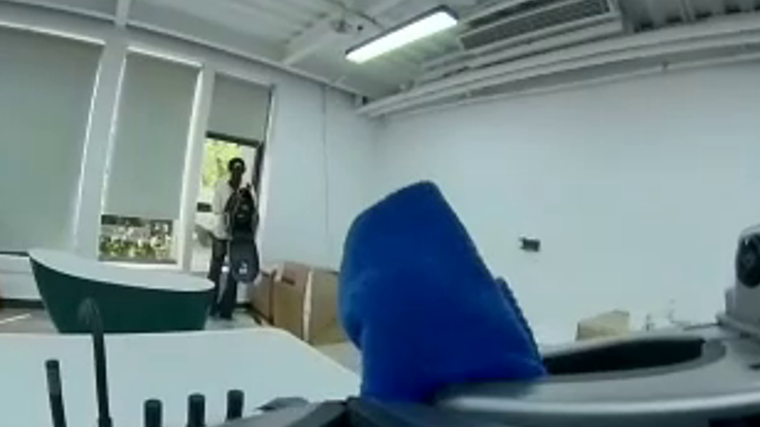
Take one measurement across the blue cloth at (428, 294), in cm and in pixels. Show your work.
Actual size: about 4.8 cm
Endpoints: (344, 320), (491, 276)
Size in pixels = sqrt((491 - 344)^2 + (320 - 276)^2) = 153 px
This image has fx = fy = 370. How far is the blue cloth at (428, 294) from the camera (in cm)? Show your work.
Depth = focal length * actual size / size in pixels = 370 * 4.8 / 153 = 11.6 cm
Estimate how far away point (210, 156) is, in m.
3.715
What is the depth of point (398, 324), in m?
0.109
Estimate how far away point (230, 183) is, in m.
3.451
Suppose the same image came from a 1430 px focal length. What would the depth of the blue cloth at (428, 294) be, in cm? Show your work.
Depth = focal length * actual size / size in pixels = 1430 * 4.8 / 153 = 44.9 cm
